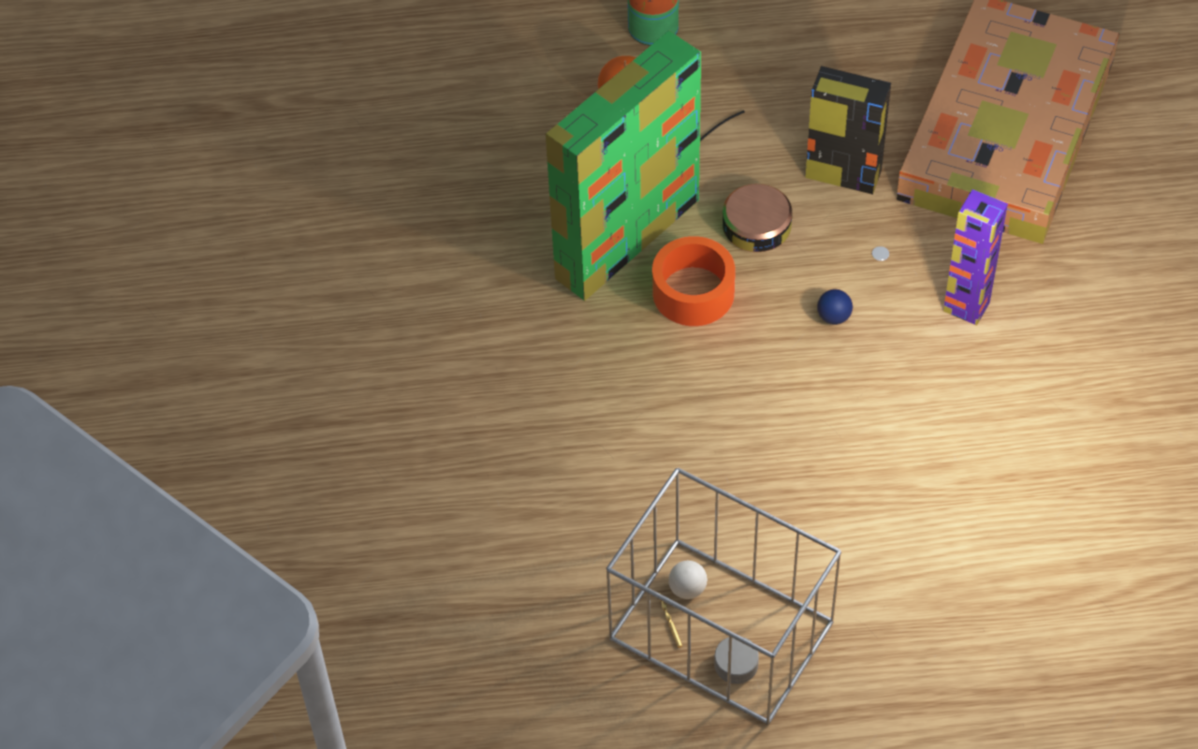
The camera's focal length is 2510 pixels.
the box at (x=624, y=164) → the ball at (x=835, y=306) length ... 0.31 m
camera-to-ball at (x=835, y=306) distance ... 2.98 m
the cylinder at (x=739, y=661)–point (x=91, y=693) distance ... 0.78 m
